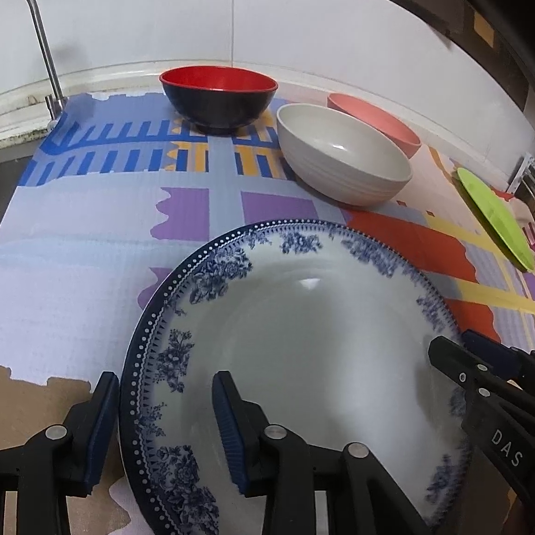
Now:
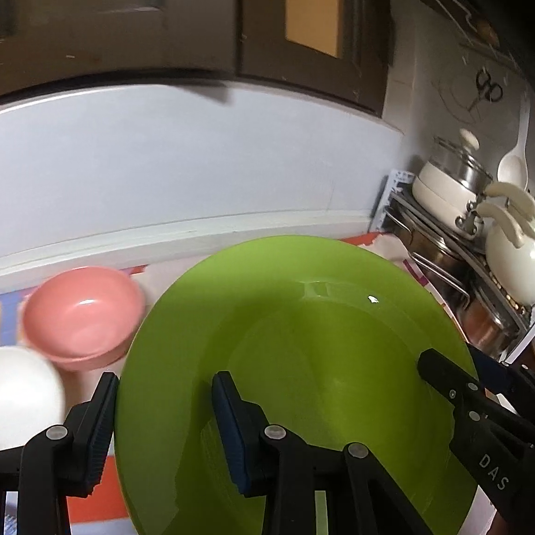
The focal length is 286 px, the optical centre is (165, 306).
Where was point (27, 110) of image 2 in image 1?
out of view
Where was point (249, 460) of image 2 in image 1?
on the gripper
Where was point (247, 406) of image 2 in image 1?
on the gripper
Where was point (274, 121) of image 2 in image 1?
out of view
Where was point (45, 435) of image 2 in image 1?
on the gripper
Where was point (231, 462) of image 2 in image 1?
on the gripper
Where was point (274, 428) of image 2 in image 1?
on the gripper
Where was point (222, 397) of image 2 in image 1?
on the gripper
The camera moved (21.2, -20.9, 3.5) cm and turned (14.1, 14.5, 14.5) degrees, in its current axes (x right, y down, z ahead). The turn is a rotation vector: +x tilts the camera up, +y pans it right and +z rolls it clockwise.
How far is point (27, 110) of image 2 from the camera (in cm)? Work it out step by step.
Match in image 1: out of view, so can't triangulate
Estimated depth ≈ 21.8 cm
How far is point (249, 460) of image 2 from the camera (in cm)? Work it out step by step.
Match in image 1: it moves with the camera, so can't triangulate
Estimated depth ≈ 6.9 cm
